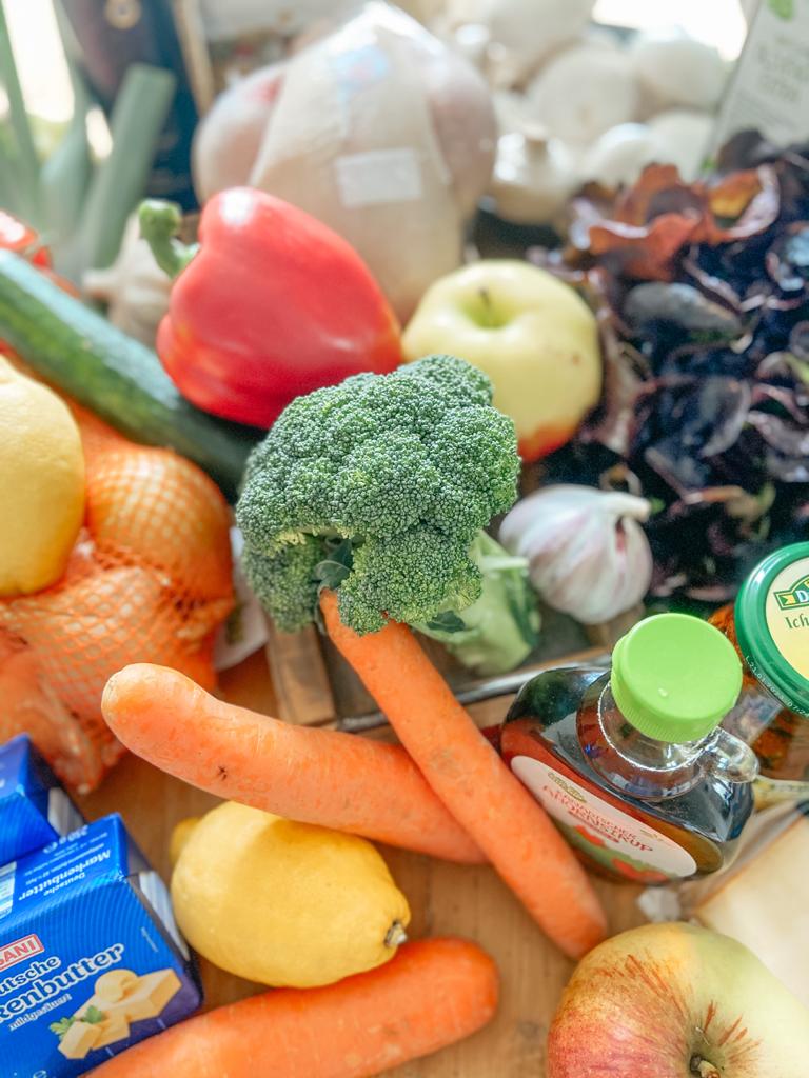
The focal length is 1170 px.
Tell me how wide the lemon located at [283, 899] is.
Answer: The lemon located at [283, 899]: about 6.0 cm.
closer to camera: the green apple located at [517, 345] or the carrot located at [279, 763]?
Answer: Pretty sure it's the carrot.
what length is the lemon located at [283, 899]
Answer: 8.6 cm.
which is deeper the syrup bottle located at [639, 752] or the red bell pepper located at [265, 306]
Answer: The more distant is the red bell pepper.
